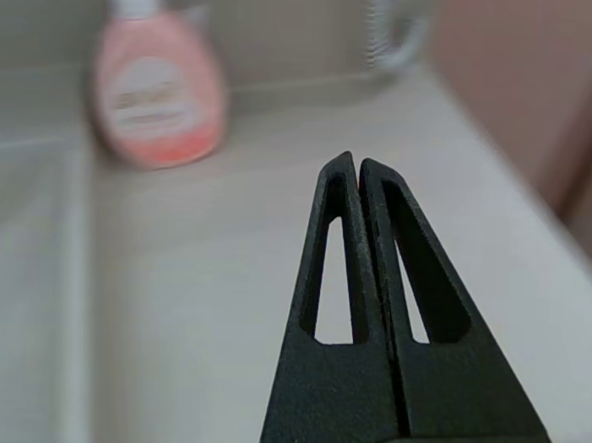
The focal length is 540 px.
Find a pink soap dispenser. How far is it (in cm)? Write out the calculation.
Pixel: (156, 86)
Opposite edges: (99, 40), (207, 40)
Size in pixels = 207 - 99 = 108 px
True size: about 8.3 cm
Depth = focal length * true size / size in pixels = 540 * 8.3 / 108 = 41.5 cm
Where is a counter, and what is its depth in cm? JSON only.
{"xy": [252, 272], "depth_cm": 42.6}
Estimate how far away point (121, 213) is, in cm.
46.4
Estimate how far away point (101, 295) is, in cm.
39.0
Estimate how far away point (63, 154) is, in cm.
43.6
